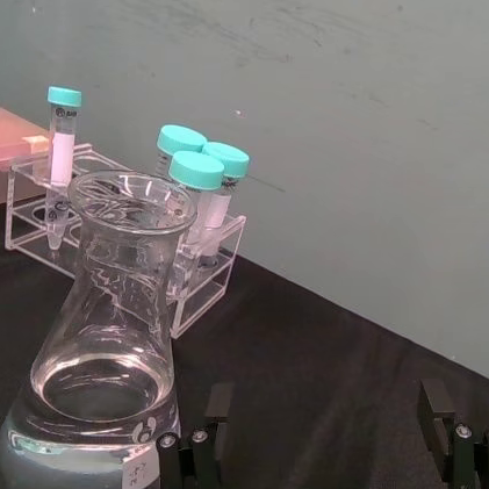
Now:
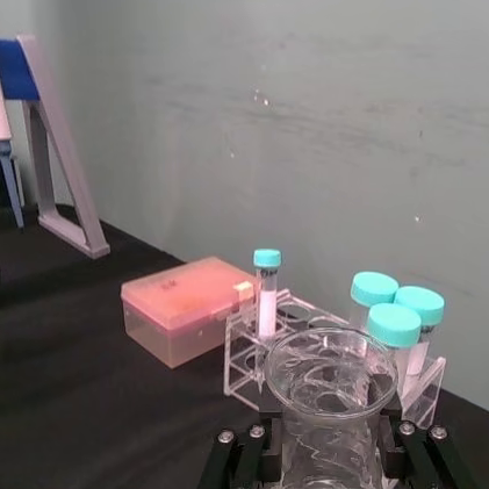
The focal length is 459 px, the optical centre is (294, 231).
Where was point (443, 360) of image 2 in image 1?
[243, 218]
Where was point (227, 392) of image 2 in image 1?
[8, 246]
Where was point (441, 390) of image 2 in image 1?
[240, 254]
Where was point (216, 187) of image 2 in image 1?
[11, 47]
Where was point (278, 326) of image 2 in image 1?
[74, 180]
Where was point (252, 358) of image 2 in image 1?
[42, 210]
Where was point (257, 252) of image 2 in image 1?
[52, 89]
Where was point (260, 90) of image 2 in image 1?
out of view
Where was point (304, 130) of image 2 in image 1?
out of view
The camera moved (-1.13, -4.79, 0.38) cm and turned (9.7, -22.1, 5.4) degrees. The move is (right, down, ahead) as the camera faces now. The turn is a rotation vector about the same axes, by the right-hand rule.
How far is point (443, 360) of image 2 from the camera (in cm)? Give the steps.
Same point in image 1: (243, 218)
Lens distortion: small
With the camera's turn undone = (243, 218) rotated by (-9.7, 22.1, -5.4) degrees = (427, 294)
Parallax in y = 294 - 360 = -66 px
Pixels from centre = 294 - 231 = 63 px
Depth = (focal length · move down - pixels from centre · move ahead) / parallax = (459 · (-4.79) - 63 · 0.38) / (-66) = (-2198.61 - 23.94) / (-66) = -2222.55 / (-66) = 33.7 cm
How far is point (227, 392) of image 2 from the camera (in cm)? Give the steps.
Same point in image 1: (8, 246)
Lens distortion: small
With the camera's turn undone = (8, 246) rotated by (-9.7, 22.1, -5.4) degrees = (217, 334)
Parallax in y = 334 - 392 = -58 px
Pixels from centre = 334 - 231 = 103 px
Depth = (focal length · move down - pixels from centre · move ahead) / parallax = (459 · (-4.79) - 103 · 0.38) / (-58) = (-2198.61 - 39.14) / (-58) = -2237.75 / (-58) = 38.6 cm
